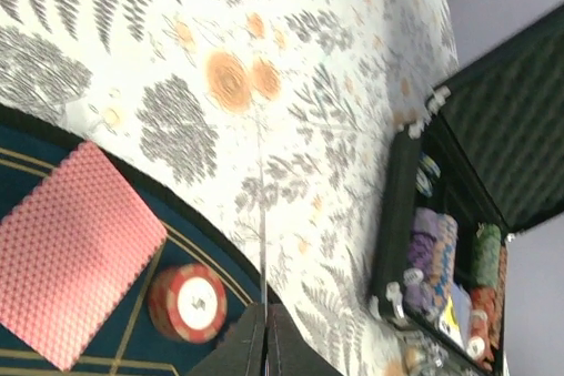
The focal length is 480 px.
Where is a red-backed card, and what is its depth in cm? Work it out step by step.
Position in the image: (49, 271)
Opposite edges: (3, 325), (136, 193)
Size in the image = sqrt((136 - 3)^2 + (325 - 193)^2) = 187 px
True size: about 8.6 cm
Distance from the camera = focal length * true size / size in the image = 480 * 8.6 / 187 = 22.1 cm
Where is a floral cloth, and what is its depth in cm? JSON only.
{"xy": [222, 75], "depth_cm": 30.7}
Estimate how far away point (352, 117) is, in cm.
43.5
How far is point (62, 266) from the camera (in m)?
0.21
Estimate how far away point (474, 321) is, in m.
0.56
